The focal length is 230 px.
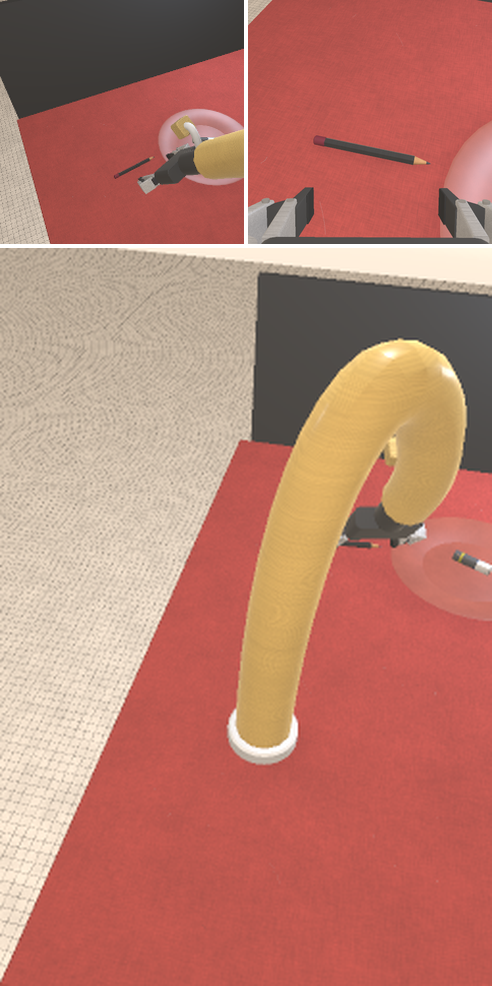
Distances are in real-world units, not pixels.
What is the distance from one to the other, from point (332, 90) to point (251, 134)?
0.106 m

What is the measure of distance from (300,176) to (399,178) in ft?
0.335

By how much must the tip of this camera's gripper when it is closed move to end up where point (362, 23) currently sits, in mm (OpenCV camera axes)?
(-17, -214, 192)

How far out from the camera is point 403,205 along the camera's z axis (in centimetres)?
22.3

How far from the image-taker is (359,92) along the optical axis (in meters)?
0.296

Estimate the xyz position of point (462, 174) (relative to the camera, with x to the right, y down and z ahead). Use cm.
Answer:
(8.8, 5.0, 22.0)

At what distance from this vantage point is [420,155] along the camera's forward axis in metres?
0.248

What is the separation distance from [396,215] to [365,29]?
0.272 meters

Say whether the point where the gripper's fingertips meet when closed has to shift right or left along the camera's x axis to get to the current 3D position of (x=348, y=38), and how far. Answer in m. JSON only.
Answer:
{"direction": "left", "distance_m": 0.037}

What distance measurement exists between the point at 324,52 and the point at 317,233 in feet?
0.772

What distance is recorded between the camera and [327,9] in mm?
388

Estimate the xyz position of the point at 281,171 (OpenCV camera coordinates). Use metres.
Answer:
(-0.092, 0.052, 0.247)

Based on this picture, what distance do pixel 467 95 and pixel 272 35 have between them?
29.6 centimetres

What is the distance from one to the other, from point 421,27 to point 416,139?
193 millimetres

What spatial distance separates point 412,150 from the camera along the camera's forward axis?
252 mm

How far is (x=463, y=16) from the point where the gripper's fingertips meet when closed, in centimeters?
33.0

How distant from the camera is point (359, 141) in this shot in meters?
0.261

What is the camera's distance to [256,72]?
1.054 feet

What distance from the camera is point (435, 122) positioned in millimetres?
268

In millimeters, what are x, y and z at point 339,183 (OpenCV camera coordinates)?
(-31, 62, 237)

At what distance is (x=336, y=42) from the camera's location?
346 mm
